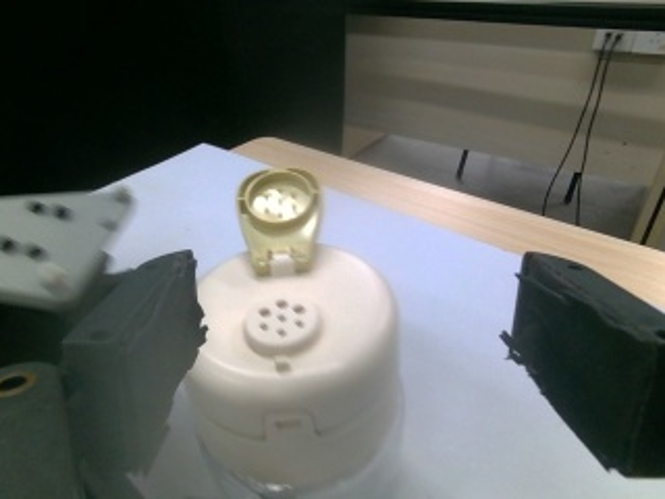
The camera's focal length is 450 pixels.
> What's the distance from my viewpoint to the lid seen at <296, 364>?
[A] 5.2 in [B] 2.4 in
A
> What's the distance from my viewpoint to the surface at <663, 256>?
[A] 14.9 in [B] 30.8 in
A
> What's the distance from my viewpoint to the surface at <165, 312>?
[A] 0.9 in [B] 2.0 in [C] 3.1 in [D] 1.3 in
C
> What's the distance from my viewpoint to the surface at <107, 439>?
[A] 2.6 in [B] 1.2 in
A
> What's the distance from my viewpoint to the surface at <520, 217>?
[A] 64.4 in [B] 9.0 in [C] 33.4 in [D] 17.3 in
D
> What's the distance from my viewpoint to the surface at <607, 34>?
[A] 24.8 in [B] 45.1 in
B
